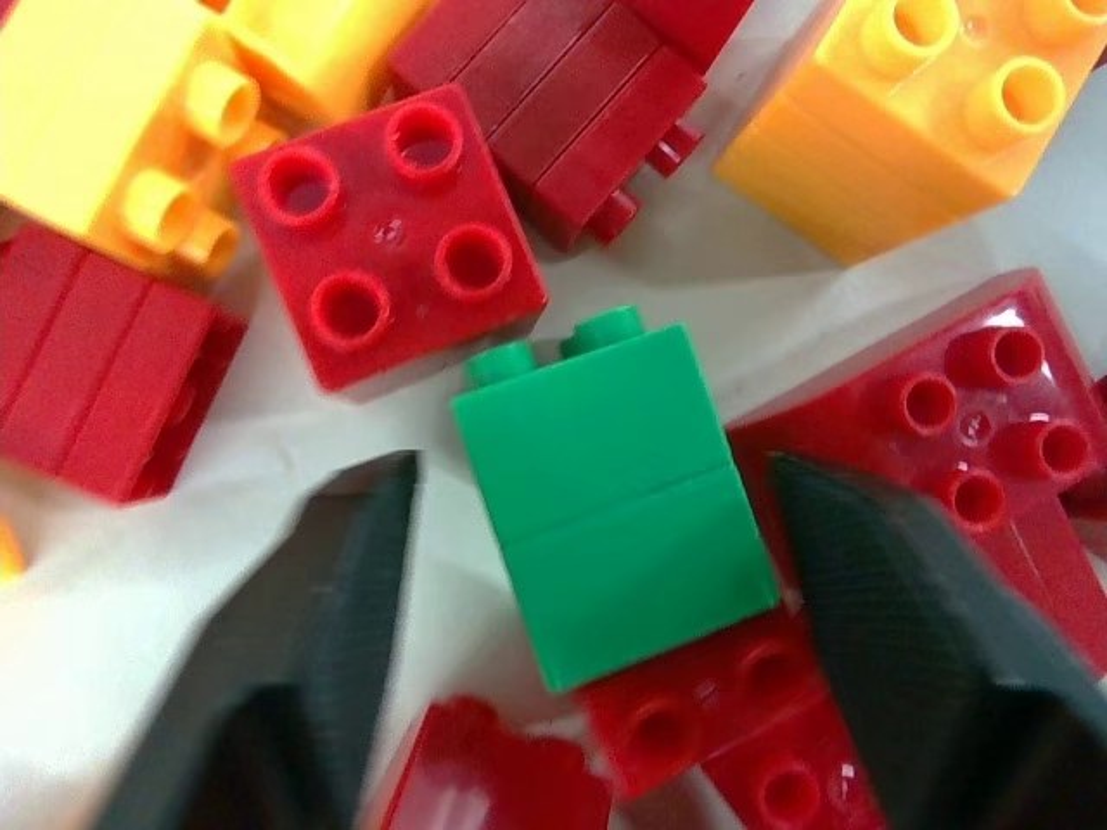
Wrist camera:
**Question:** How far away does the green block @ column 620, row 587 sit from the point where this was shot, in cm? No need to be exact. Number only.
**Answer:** 9

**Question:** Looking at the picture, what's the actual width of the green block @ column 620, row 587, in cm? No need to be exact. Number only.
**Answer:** 2

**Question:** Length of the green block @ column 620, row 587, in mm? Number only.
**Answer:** 31

